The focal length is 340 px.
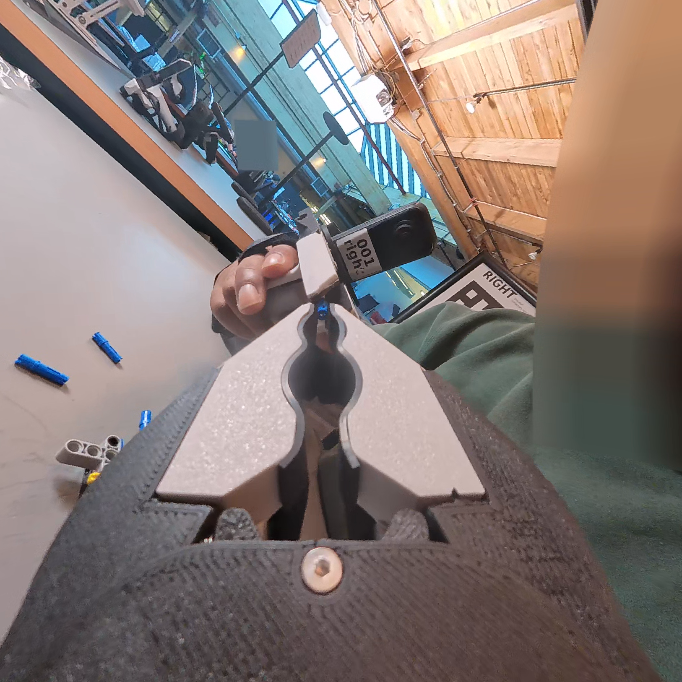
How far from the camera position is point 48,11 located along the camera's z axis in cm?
60.8

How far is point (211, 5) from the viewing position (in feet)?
15.126

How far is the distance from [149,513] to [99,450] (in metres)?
0.124

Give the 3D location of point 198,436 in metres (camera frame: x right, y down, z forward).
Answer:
(-0.032, 0.021, 0.074)

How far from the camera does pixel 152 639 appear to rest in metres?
0.042

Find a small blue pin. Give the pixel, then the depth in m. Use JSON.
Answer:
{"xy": [322, 311], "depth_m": 0.137}

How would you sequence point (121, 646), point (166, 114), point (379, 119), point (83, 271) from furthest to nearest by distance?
point (379, 119) > point (166, 114) > point (83, 271) > point (121, 646)

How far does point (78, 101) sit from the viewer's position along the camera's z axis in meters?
0.491

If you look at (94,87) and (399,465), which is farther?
(94,87)

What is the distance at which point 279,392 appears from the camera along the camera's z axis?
0.087 meters

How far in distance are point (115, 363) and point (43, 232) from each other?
0.439ft

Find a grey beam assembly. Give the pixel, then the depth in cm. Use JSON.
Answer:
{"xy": [89, 452], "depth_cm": 15.2}

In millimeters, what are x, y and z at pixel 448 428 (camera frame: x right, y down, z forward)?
(25, 20, 80)

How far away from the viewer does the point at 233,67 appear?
189.11 inches

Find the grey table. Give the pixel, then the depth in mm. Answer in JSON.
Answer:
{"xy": [31, 219], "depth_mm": 251}

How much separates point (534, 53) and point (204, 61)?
4.226m

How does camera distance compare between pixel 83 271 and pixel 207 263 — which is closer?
pixel 83 271

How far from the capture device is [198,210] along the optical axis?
2.016 feet

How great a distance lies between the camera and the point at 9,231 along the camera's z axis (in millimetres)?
222

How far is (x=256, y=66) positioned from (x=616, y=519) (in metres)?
6.272
